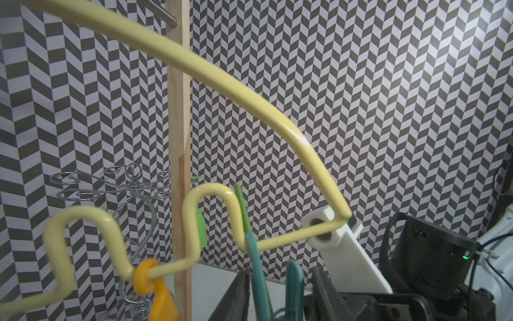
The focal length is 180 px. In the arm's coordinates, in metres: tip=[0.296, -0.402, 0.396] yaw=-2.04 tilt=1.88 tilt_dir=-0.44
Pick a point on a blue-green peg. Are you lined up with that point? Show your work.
Blue-green peg: pixel (256, 264)
Where the gripper would land if it went straight down: (272, 273)
Offset right in the picture ≈ -0.008 m
Offset up in the picture ≈ -0.007 m (as if seen from straight overhead; perspective puts the point's pixel above the landing spot)
Picture right, in the arm's axes = (cos(yaw), sin(yaw)) = (cos(-2.04), sin(-2.04)) = (-0.452, -0.892)
Picture up, in the arm's axes = (-sin(yaw), cos(yaw)) = (0.892, -0.452)
Move = offset right * picture right + offset up * picture up = -0.008 * (-0.452, -0.892) + (-0.007) * (0.892, -0.452) = (-0.003, 0.010) m
Goal = tip + move = (0.296, -0.402) + (-0.003, 0.010) = (0.293, -0.392) m
Distance to move = sqrt((-0.003)^2 + 0.010^2) = 0.010 m
Lined up (within 0.02 m)? 0.010 < 0.02, so yes
